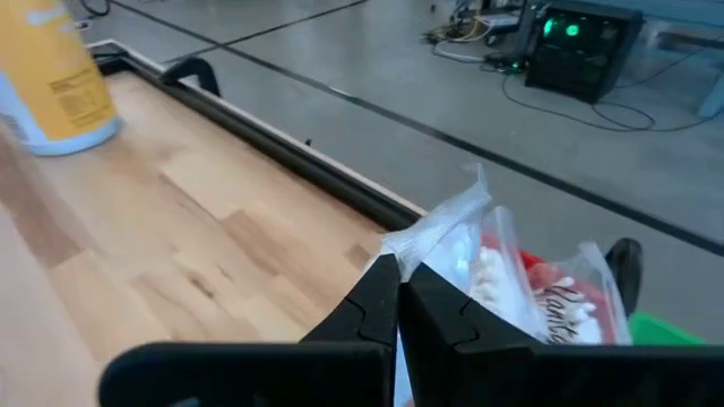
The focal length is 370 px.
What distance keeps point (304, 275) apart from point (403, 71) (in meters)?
2.74

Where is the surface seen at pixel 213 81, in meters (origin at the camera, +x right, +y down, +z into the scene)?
(-0.234, -0.194, 0.578)

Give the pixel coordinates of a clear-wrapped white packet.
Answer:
(481, 254)

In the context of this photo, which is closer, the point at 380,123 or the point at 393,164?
the point at 393,164

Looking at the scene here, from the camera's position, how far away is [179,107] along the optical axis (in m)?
0.51

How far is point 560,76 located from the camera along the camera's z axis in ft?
8.13

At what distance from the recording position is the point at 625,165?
186.2 cm

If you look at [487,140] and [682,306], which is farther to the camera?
[487,140]

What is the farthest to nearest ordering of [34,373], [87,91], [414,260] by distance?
[87,91]
[34,373]
[414,260]

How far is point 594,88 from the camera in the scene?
2371 mm

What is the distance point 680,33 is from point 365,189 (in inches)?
155.32

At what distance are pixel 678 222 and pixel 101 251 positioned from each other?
2.00 metres

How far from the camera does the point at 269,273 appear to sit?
303mm

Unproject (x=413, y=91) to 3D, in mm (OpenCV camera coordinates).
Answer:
(358, -791, 2546)

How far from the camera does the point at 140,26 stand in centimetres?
358.7

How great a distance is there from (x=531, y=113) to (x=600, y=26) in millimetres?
661

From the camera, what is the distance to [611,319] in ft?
0.70

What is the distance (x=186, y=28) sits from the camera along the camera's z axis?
140.56 inches
